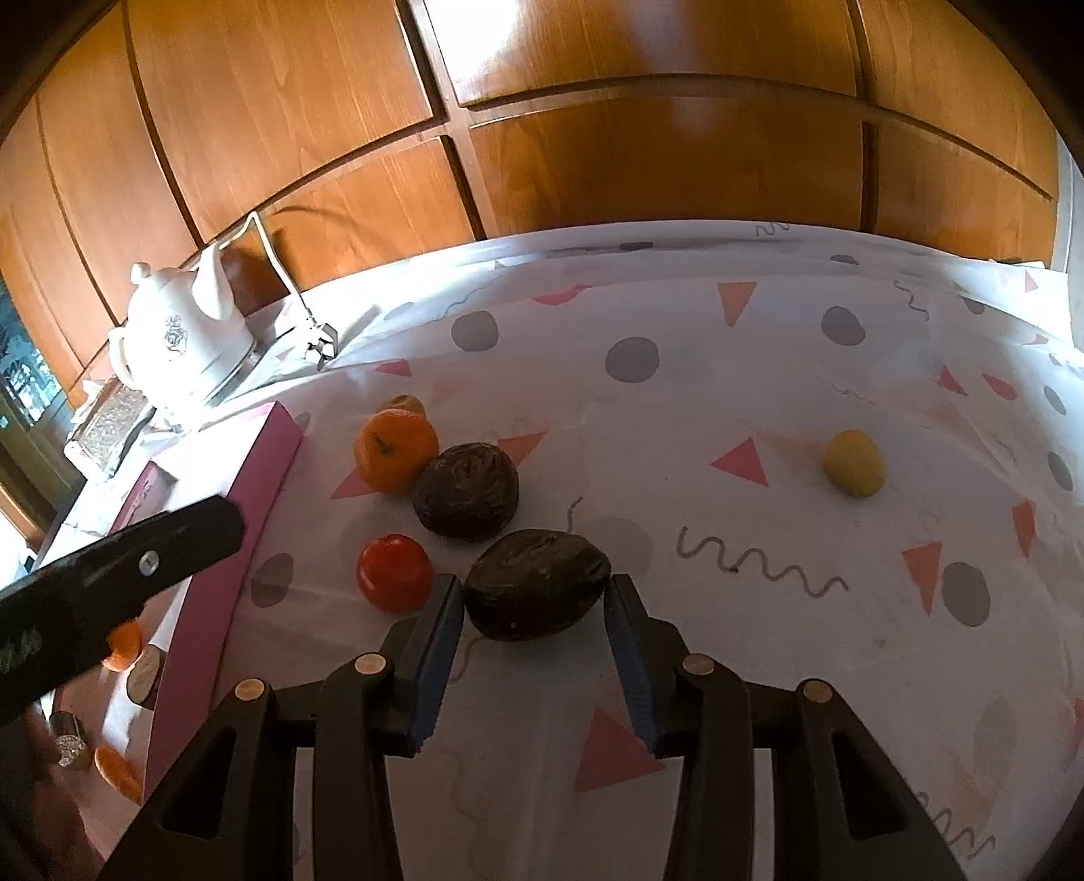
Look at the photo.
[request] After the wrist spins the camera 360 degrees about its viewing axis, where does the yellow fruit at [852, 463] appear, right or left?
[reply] Right
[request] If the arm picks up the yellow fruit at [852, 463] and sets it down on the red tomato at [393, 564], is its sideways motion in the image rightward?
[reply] No
